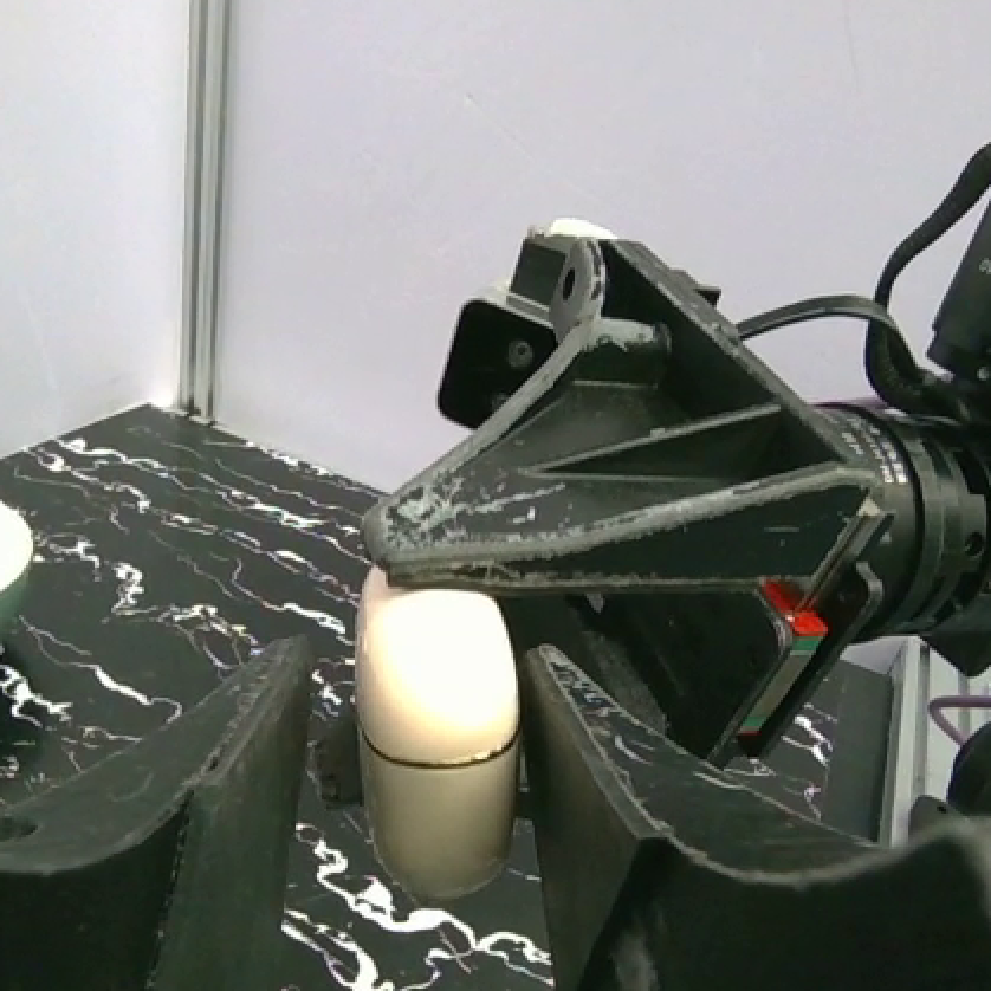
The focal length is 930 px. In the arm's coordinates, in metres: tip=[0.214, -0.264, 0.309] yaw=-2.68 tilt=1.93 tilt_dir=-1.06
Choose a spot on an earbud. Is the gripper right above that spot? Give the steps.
Earbud: at (438, 696)
Spot straight below the gripper: (412, 669)
Error right in the picture ≈ 0.002 m
Error up in the picture ≈ -0.025 m
Picture right, in the arm's axes = (cos(yaw), sin(yaw)) = (cos(-2.68), sin(-2.68)) = (-0.895, -0.445)
Picture up, in the arm's axes = (-sin(yaw), cos(yaw)) = (0.445, -0.895)
Move = error right × picture right + error up × picture up = 0.002 × (-0.895, -0.445) + (-0.025) × (0.445, -0.895) = (-0.013, 0.021) m
Goal = tip + move = (0.214, -0.264) + (-0.013, 0.021) = (0.201, -0.243) m
Distance to move = √((-0.013)² + 0.021²) = 0.025 m
Lined up (within 0.02 m)? 0.025 ≥ 0.02, so no
